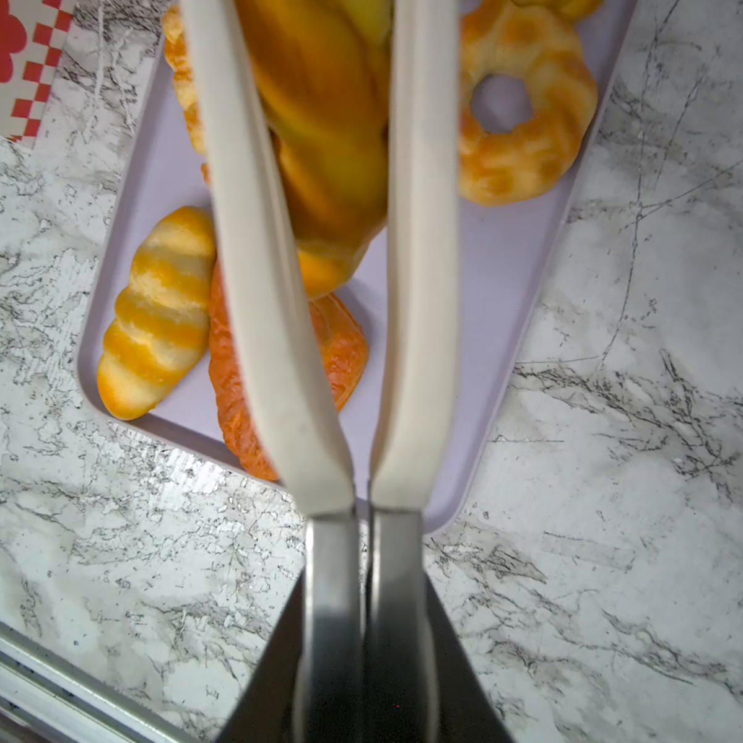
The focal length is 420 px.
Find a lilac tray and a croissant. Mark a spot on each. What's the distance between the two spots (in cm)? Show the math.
Lilac tray: pixel (507, 236), depth ≈ 26.2 cm
Croissant: pixel (156, 336), depth ≈ 24.8 cm
Offset in the image plane ≈ 22.1 cm
Depth offset = 26.2 - 24.8 = 1.4 cm
Straight-line distance = √(offset in the image plane² + depth offset²) = √(22.1² + 1.4²) = 22.1 cm
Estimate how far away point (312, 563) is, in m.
0.065
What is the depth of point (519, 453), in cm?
26.9
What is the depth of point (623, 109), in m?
0.255
